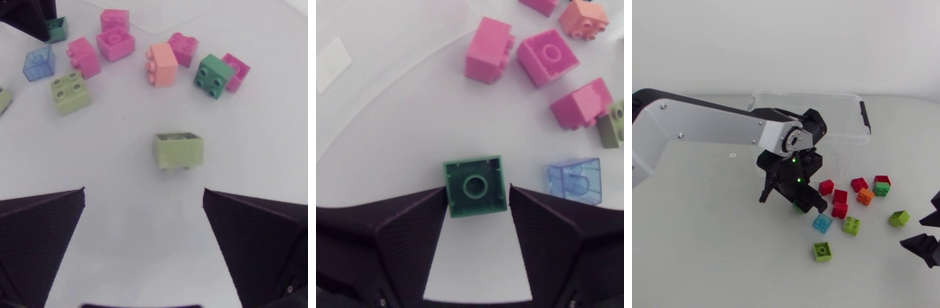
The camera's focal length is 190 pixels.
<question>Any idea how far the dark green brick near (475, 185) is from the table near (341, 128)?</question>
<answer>approx. 0.107 m</answer>
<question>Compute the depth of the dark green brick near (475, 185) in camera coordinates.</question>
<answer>approx. 0.105 m</answer>
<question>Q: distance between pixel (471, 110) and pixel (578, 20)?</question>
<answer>approx. 0.110 m</answer>
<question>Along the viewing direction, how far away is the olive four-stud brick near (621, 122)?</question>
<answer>approx. 0.110 m</answer>
